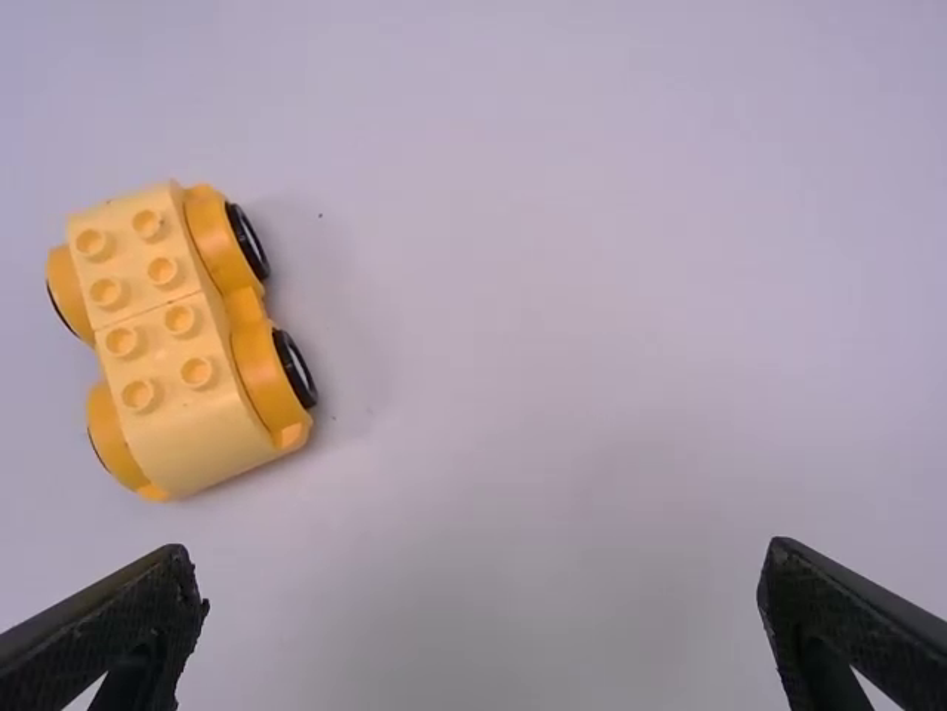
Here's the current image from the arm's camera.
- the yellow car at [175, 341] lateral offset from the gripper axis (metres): left by 0.083
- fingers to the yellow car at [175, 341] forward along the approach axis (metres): 0.073
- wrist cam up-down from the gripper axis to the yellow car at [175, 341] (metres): up by 0.009
